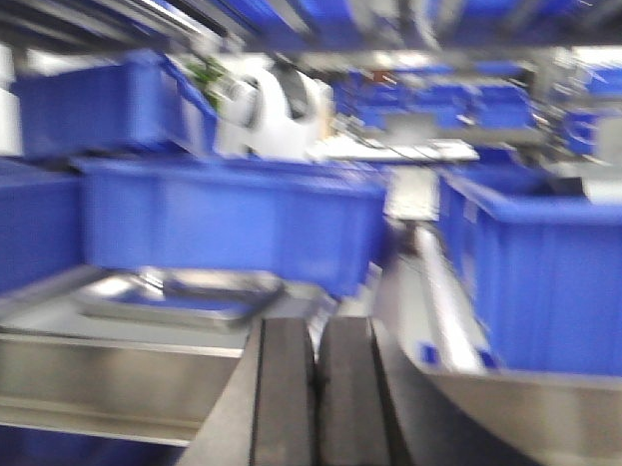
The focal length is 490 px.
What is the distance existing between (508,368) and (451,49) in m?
0.929

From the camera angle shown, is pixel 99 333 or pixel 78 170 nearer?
pixel 99 333

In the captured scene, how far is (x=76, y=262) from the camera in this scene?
78.2cm

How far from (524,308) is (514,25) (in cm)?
87.3

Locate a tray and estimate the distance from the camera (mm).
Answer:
(185, 297), 714 mm

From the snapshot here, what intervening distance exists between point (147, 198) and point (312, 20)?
0.685 m

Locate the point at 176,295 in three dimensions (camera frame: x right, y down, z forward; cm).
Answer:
(-19.5, 9.1, 71.7)

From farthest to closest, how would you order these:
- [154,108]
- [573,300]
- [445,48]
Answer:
[445,48] > [154,108] > [573,300]

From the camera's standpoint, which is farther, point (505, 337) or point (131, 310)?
point (131, 310)

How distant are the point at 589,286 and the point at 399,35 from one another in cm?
93.6

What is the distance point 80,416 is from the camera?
1.582 feet

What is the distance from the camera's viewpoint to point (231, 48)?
1.281m

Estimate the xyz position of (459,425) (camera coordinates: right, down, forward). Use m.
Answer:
(0.023, 0.030, 0.079)

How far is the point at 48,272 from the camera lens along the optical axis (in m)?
0.727

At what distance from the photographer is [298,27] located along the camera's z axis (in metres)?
1.168

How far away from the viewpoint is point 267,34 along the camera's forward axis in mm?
1257

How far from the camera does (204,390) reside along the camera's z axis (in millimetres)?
454

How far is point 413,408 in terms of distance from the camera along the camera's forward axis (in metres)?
0.083
